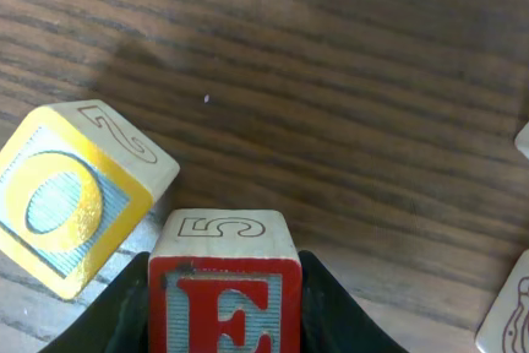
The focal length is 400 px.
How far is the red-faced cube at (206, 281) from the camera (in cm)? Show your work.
True span ≈ 2.9 cm
Edges: (150, 281), (300, 281)
Span in pixels = 300 - 150 = 150 px
Depth = focal length × true span / span in pixels = 400 × 2.9 / 150 = 7.7 cm
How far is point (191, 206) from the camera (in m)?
0.107
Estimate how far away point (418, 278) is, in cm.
10.5
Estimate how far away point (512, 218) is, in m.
0.102
